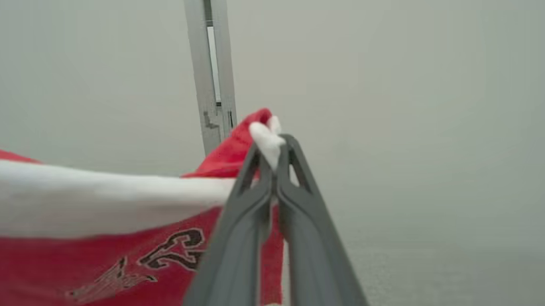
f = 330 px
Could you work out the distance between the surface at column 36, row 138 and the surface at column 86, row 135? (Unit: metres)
Approximately 0.134 meters.
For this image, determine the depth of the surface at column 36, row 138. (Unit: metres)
Approximately 0.758 meters.
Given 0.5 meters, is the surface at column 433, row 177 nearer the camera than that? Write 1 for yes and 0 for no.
0
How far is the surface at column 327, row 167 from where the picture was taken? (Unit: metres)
Approximately 0.710 meters.
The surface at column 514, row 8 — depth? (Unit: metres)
Approximately 0.563 meters.
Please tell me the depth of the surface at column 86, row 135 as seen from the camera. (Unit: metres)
Approximately 0.742 meters.
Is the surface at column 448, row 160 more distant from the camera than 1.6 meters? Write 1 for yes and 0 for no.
0
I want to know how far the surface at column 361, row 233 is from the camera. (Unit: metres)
Approximately 0.759 meters.
